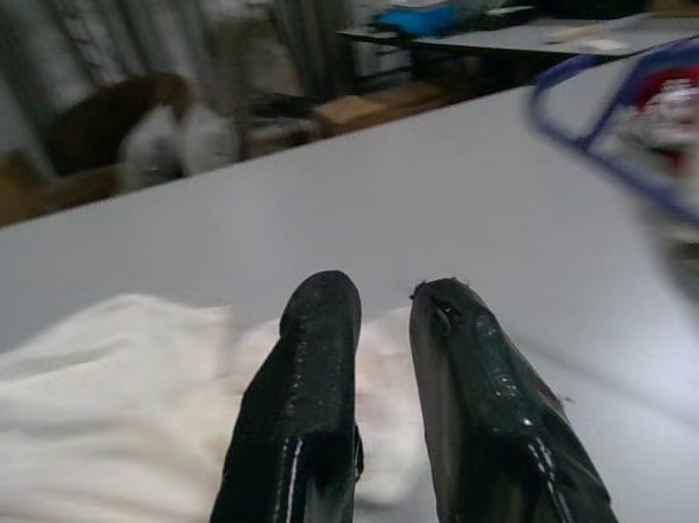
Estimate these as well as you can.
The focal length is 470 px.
Depth estimate for pixel (290, 320), please. A rough figure will do.
8cm
Depth estimate for pixel (137, 296), please. A rough figure will do.
38cm
Depth estimate for pixel (287, 324), please. A rough figure will do.
8cm
Depth estimate for pixel (650, 318), please. A rough figure will do.
28cm
Depth estimate for pixel (572, 388), please. A rough figure will do.
25cm
Depth estimate for pixel (272, 420), please. A rough figure will do.
6cm
